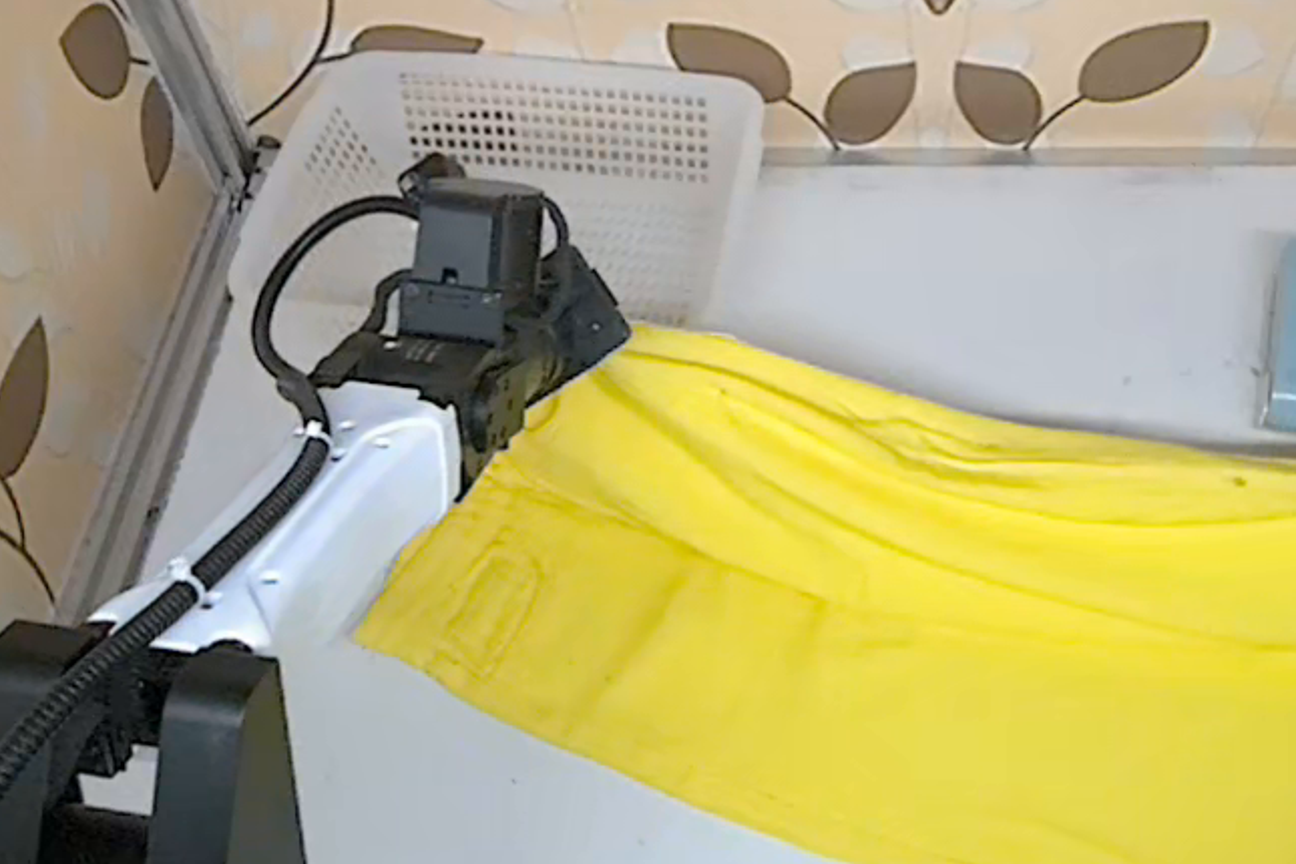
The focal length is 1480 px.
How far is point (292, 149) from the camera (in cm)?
110.9
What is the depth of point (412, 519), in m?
0.629
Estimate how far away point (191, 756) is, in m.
0.451
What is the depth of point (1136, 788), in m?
0.892
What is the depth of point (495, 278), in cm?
71.3
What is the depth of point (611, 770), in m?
0.902
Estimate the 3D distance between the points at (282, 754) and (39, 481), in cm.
60.2
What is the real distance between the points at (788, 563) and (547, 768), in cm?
19.5
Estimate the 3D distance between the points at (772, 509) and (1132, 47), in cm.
48.9
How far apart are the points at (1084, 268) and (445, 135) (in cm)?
52.6
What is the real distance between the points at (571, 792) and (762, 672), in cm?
13.7
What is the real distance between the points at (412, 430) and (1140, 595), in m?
0.518
